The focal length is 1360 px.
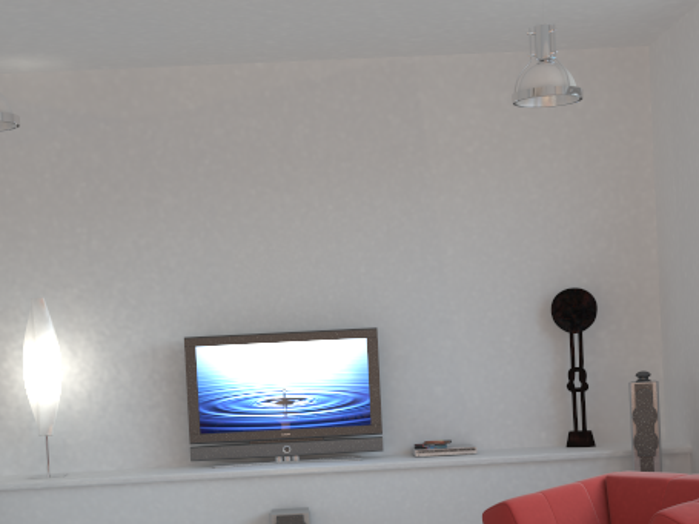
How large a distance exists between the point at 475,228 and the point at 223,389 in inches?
84.9

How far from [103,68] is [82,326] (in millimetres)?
1833

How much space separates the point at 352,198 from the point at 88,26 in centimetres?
230

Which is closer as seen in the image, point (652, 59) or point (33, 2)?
point (33, 2)

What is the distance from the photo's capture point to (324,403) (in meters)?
9.53

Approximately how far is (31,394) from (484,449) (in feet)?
10.6

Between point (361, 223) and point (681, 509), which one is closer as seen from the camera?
point (681, 509)

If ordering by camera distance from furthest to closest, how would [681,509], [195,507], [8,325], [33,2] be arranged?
1. [8,325]
2. [195,507]
3. [33,2]
4. [681,509]

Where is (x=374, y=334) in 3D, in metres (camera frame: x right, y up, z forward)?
(0.17, -0.51, 9.57)

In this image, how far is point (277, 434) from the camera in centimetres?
950

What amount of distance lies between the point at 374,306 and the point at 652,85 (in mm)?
2554

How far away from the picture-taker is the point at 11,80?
9826 mm

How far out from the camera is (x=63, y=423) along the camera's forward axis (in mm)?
9680

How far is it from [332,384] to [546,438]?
5.34 feet

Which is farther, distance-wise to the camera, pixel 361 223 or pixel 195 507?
pixel 361 223

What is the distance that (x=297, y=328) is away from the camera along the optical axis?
386 inches

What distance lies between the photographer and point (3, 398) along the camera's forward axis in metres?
9.67

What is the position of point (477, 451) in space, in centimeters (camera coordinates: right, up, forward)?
(89, -132, 941)

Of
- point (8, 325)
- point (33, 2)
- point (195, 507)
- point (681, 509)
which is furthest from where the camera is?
point (8, 325)

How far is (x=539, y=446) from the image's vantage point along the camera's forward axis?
32.2 ft

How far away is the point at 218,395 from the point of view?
31.2 feet

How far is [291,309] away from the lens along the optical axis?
9.80 metres

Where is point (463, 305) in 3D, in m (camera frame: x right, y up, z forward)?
(0.82, -0.31, 9.86)
